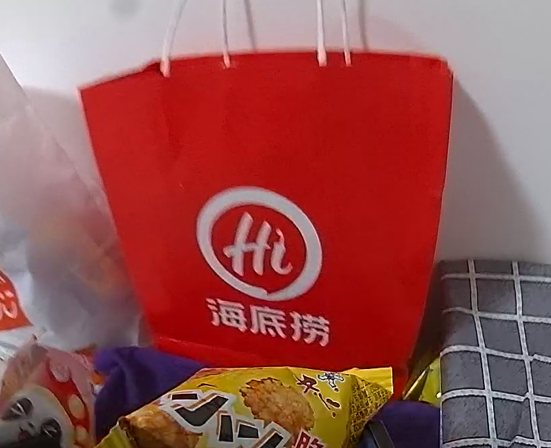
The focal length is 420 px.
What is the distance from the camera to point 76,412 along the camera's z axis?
151 mm

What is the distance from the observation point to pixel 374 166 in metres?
0.228

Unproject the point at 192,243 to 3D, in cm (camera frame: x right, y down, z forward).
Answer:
(-5.7, 1.3, 28.5)

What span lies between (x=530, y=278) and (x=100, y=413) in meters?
0.397

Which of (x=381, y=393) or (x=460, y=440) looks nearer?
(x=381, y=393)

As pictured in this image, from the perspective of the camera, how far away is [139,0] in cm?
31.3

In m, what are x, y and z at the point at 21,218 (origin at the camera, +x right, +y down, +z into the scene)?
(-0.198, -0.015, 0.285)

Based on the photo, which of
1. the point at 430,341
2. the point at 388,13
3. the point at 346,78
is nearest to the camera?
the point at 346,78

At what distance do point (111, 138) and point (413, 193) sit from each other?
7.54 inches

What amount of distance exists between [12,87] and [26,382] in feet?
0.861

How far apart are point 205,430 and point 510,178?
332mm

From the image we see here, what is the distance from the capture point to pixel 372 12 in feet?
0.926

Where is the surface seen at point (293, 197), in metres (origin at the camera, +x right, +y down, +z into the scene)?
(0.010, -0.016, 0.248)

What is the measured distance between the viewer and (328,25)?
295 mm

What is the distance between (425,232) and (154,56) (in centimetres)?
26.7

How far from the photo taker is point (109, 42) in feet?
1.110

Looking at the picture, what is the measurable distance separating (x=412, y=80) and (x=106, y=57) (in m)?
0.279

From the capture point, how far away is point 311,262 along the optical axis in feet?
0.869

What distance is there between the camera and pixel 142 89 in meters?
0.239

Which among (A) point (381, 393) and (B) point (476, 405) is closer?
(A) point (381, 393)

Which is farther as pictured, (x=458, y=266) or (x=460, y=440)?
(x=458, y=266)

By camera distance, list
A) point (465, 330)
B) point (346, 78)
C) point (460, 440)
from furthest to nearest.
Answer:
point (465, 330)
point (460, 440)
point (346, 78)

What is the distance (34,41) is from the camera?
0.350m
